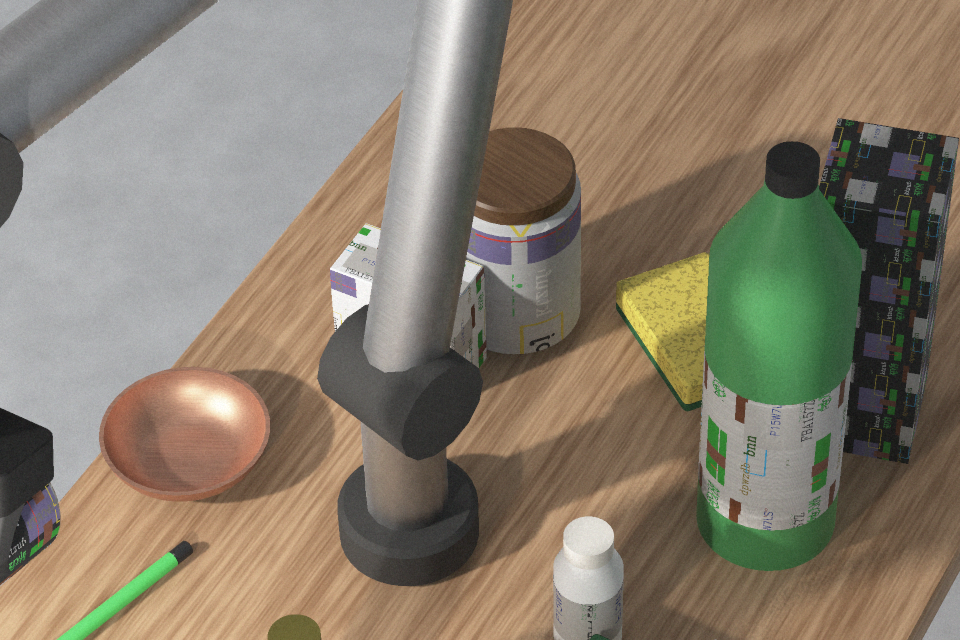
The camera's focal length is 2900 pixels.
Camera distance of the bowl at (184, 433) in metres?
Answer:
Roughly 1.9 meters.
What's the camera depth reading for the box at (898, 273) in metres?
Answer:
Roughly 1.7 meters.
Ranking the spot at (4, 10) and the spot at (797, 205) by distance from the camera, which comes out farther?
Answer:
The spot at (4, 10).
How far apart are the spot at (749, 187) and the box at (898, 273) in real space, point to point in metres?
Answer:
Roughly 0.3 meters.
